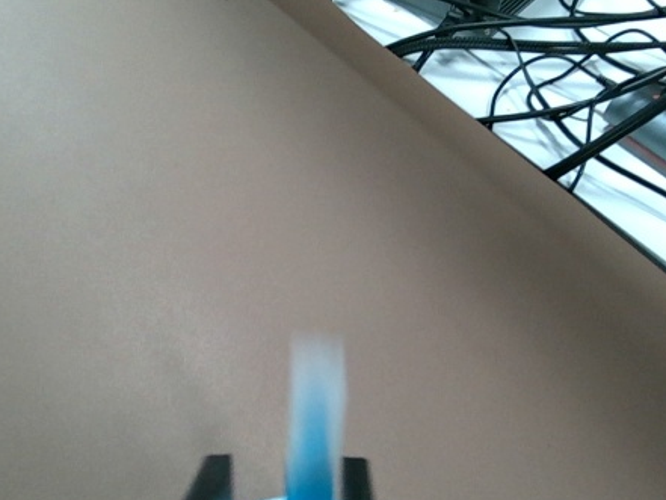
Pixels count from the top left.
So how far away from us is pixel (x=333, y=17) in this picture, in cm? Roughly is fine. 52 cm.
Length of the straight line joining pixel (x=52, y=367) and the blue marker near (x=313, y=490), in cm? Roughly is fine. 22 cm.
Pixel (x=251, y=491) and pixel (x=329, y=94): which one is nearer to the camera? Pixel (x=251, y=491).
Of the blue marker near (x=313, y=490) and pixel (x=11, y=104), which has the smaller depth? The blue marker near (x=313, y=490).
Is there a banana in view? No, there is no banana in view.
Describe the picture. A blurry blue and whitish object sits between two dark gripper tips in front of a plain brownish surface, with tangled black cables on a white area at the upper right.
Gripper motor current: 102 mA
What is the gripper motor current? The gripper motor current is 102 mA.
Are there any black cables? Yes, there are black cables in the upper right.
